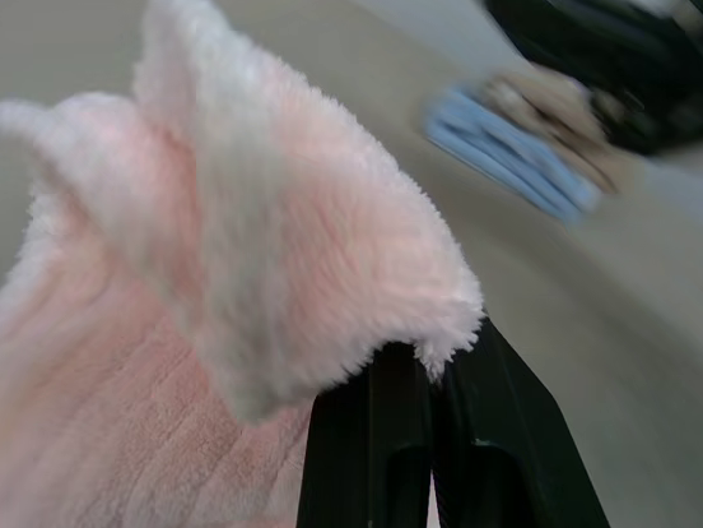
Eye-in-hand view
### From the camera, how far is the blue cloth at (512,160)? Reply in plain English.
About 42.5 centimeters from the camera.

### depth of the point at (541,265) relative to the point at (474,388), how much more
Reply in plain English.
30.6 centimeters behind.

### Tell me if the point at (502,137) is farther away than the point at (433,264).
Yes

